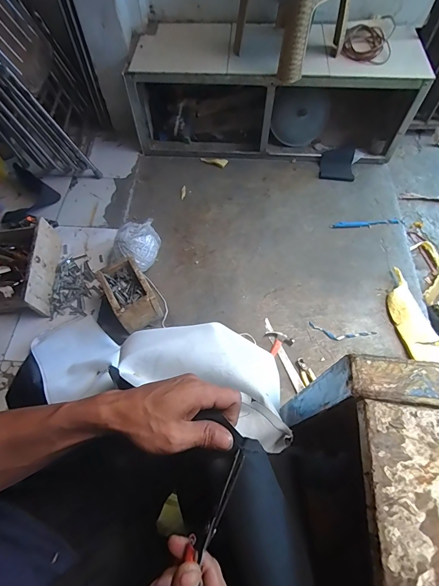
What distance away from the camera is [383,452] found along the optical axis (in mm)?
350

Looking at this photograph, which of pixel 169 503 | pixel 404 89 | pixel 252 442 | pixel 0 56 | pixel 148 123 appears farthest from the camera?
pixel 148 123

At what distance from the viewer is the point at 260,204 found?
1.419 meters

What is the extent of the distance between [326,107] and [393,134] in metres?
0.325

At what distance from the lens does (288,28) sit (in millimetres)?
1065

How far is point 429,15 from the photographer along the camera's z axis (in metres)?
1.322

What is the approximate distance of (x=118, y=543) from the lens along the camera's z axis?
1.348 ft

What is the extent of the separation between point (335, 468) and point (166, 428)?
80.3cm

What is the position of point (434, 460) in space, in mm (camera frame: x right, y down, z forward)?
(225, 175, 347)

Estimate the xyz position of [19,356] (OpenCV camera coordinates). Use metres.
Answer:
(-0.675, 0.214, 1.090)

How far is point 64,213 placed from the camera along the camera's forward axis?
1328 millimetres

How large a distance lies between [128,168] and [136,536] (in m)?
1.438

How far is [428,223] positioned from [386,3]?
0.937 meters

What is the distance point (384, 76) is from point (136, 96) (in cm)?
100.8

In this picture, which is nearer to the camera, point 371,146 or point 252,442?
point 252,442

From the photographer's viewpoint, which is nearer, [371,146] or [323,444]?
[323,444]

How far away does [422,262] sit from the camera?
144.5cm

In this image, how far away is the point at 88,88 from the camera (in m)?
1.481

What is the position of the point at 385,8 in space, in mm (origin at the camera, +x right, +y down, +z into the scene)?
(680, -1168, 1310)

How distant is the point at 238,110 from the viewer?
1426 millimetres

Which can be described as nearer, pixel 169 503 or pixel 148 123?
pixel 169 503

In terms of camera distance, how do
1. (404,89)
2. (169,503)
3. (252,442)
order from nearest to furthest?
1. (252,442)
2. (169,503)
3. (404,89)

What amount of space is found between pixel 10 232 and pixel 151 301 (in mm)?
631
